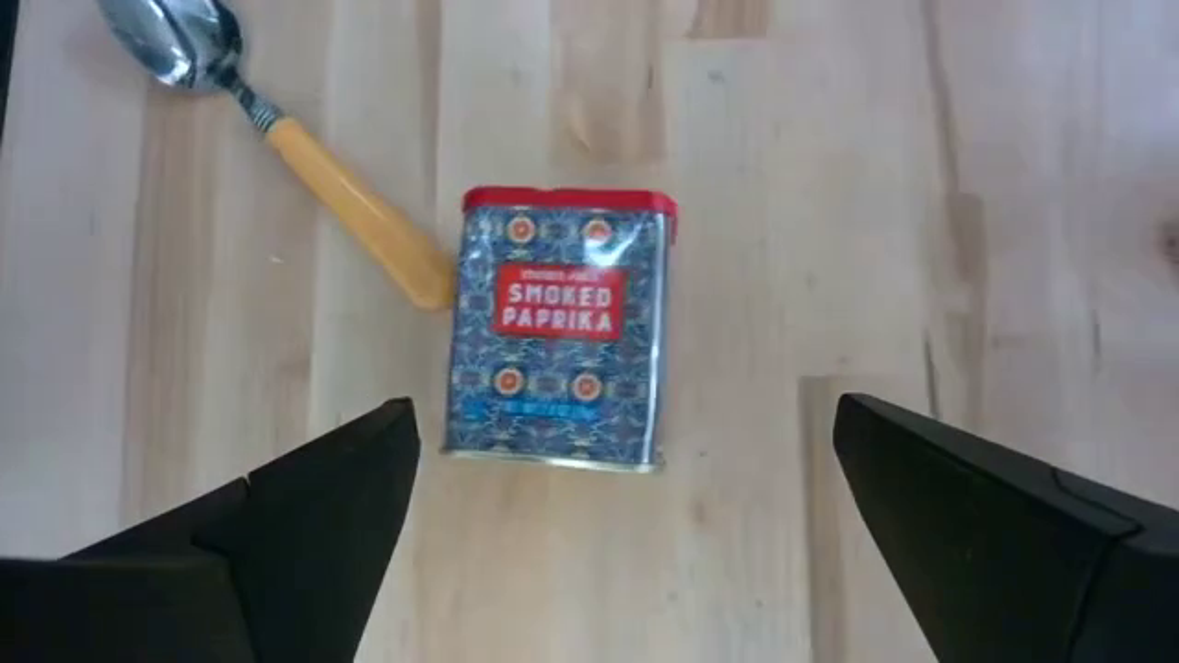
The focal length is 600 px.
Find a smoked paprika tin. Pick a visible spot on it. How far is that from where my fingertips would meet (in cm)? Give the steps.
Where the fingertips would meet: at (644, 429), depth ≈ 10.9 cm
Smoked paprika tin: at (560, 330), depth ≈ 17.2 cm
Forward = object depth − fingertip depth = 17.2 − 10.9 = 6.3 cm
Right of the fingertips ≈ -1.8 cm
Down from the fingertips ≈ -1.7 cm
Distance = √(forward² + right² + down²) = √(6.3² + (-1.8)² + (-1.7)²) = 6.8 cm
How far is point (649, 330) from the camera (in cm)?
16.9
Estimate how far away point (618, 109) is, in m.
0.225
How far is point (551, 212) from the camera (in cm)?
17.4
